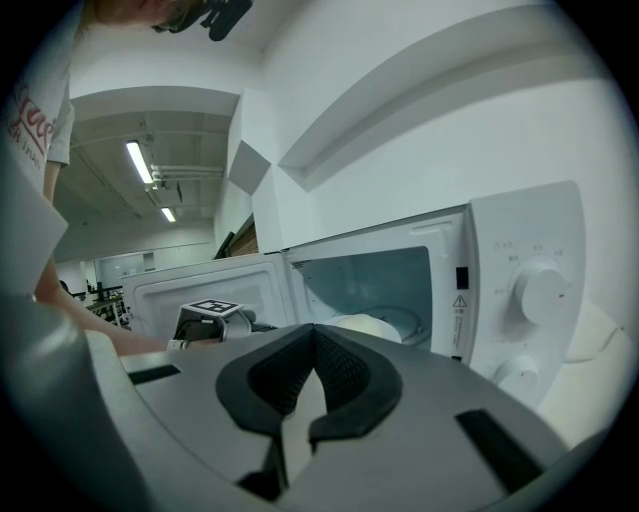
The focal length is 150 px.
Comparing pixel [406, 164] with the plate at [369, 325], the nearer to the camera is the plate at [369, 325].
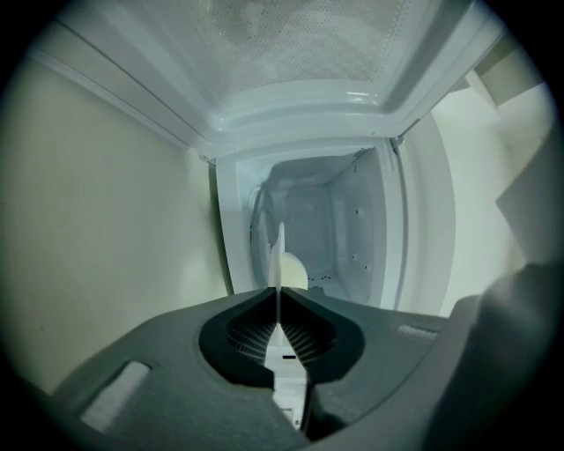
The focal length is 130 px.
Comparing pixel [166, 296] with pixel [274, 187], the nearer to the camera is pixel [166, 296].
